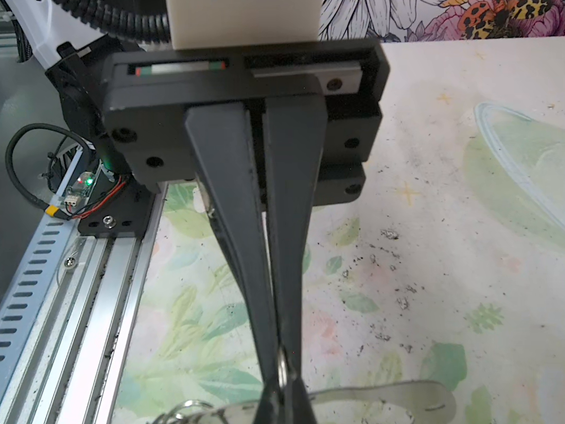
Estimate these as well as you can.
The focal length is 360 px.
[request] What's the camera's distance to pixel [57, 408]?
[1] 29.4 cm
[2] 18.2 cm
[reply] 1
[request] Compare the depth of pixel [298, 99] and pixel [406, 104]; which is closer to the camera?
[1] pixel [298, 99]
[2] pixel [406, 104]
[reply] 1
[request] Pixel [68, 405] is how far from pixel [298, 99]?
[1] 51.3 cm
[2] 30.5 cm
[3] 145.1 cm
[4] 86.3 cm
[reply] 2
